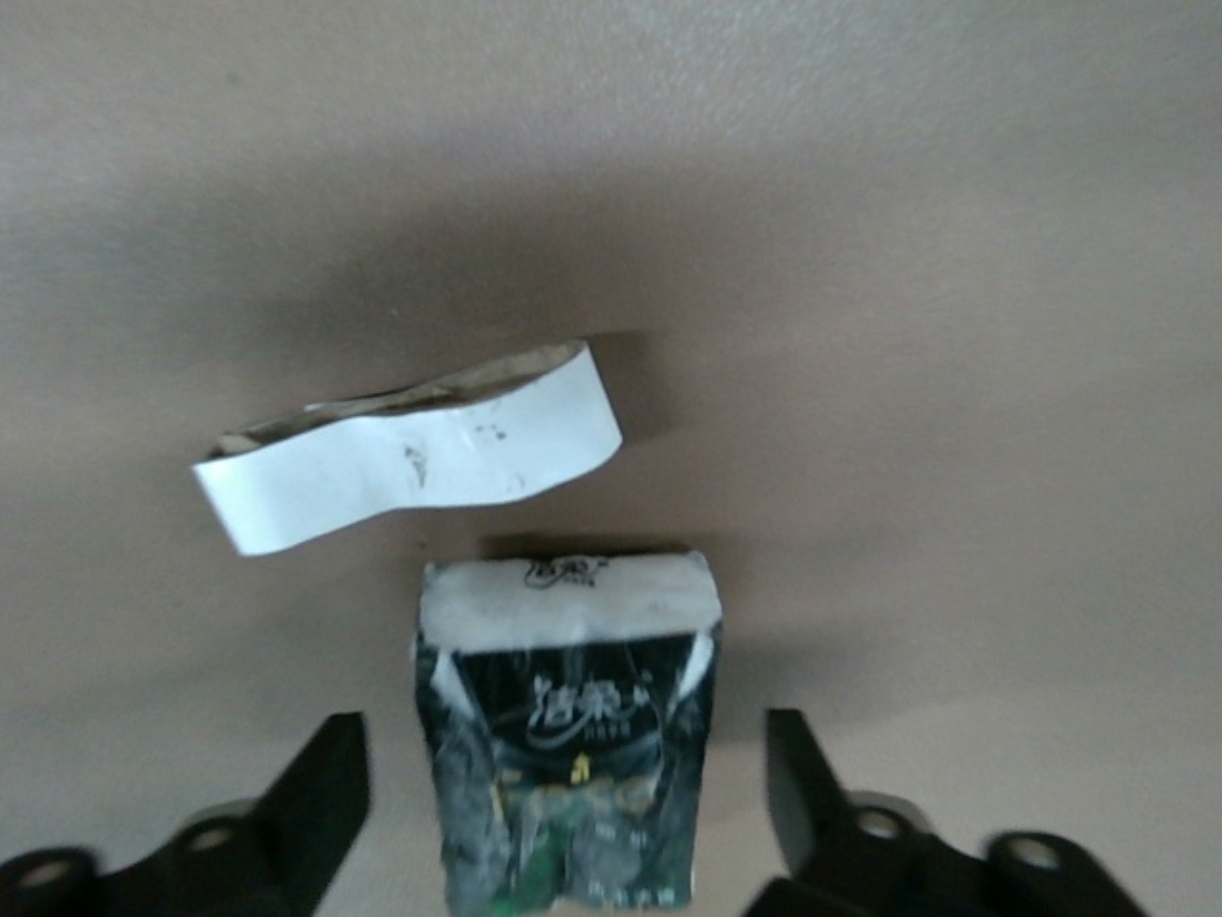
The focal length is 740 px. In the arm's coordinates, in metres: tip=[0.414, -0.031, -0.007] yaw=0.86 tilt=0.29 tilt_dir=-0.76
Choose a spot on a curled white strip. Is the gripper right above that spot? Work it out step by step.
Curled white strip: at (413, 449)
Spot straight below the gripper: (567, 730)
Error right in the image ≈ -0.021 m
Error up in the image ≈ 0.075 m
Image right, in the arm's axes = (cos(yaw), sin(yaw)) = (cos(0.86), sin(0.86)) = (0.652, 0.758)
Image up, in the arm's axes = (-sin(yaw), cos(yaw)) = (-0.758, 0.652)
Move = error right × image right + error up × image up = -0.021 × (0.652, 0.758) + 0.075 × (-0.758, 0.652) = (-0.071, 0.033) m
Goal = tip + move = (0.414, -0.031) + (-0.071, 0.033) = (0.343, 0.002) m
Distance to move = √((-0.071)² + 0.033²) = 0.078 m
Lined up (within 0.02 m)? 0.078 ≥ 0.02, so no
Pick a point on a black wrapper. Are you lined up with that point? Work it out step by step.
Black wrapper: at (566, 757)
Spot straight below the gripper: (567, 730)
Error right in the image ≈ 0.002 m
Error up in the image ≈ 0.022 m, ignoring height (the point only appears below the landing spot because of the viewpoint)
Image right, in the arm's axes = (cos(yaw), sin(yaw)) = (cos(0.86), sin(0.86)) = (0.652, 0.758)
Image up, in the arm's axes = (-sin(yaw), cos(yaw)) = (-0.758, 0.652)
Move = error right × image right + error up × image up = 0.002 × (0.652, 0.758) + 0.022 × (-0.758, 0.652) = (-0.015, 0.016) m
Goal = tip + move = (0.414, -0.031) + (-0.015, 0.016) = (0.399, -0.015) m
Distance to move = √((-0.015)² + 0.016²) = 0.022 m
Lined up (within 0.02 m)? 0.022 ≥ 0.02, so no
